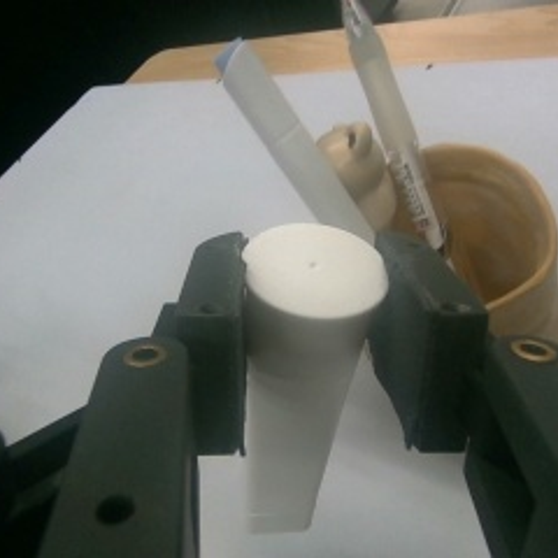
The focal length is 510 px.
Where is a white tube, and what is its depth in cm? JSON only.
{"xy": [294, 145], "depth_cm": 14.6}
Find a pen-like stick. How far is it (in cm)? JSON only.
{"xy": [387, 110], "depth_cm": 16.5}
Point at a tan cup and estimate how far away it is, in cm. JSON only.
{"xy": [498, 233], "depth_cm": 18.4}
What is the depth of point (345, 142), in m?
0.158
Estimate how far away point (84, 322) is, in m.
0.319
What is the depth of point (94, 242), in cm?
37.4
